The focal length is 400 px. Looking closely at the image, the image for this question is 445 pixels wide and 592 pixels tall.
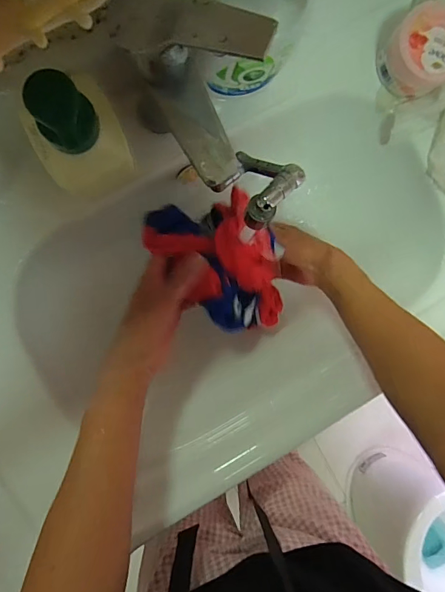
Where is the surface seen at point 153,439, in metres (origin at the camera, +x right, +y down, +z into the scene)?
(-0.088, 0.181, 0.508)

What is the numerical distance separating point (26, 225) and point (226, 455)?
1.161 feet

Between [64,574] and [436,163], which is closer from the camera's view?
[64,574]

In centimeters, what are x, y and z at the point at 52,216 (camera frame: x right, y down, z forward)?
(-19.2, -9.0, 45.0)

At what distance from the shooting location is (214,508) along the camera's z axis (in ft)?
2.369

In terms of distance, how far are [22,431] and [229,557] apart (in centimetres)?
29.8

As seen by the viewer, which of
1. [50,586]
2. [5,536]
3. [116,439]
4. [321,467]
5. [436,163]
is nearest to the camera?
[50,586]

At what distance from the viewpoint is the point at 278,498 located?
63.2 cm

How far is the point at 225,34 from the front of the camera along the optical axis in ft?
0.836

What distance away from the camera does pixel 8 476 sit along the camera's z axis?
1.445 ft

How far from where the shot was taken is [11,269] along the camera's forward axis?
44.3cm

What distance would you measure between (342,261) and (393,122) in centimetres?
19.4

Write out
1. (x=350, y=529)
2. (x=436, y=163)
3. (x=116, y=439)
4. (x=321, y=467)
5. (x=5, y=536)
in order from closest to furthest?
(x=116, y=439), (x=5, y=536), (x=436, y=163), (x=350, y=529), (x=321, y=467)

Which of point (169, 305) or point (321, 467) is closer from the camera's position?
point (169, 305)

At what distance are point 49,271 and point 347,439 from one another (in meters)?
1.223

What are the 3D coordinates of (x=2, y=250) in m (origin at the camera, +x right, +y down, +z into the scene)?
(-0.240, -0.050, 0.435)

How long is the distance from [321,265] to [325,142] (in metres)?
0.193

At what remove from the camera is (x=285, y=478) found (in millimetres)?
676

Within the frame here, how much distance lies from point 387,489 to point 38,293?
1282 millimetres

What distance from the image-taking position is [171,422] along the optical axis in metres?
0.527

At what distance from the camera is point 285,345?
565mm

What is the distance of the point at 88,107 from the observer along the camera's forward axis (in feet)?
1.002

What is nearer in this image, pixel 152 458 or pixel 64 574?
pixel 64 574
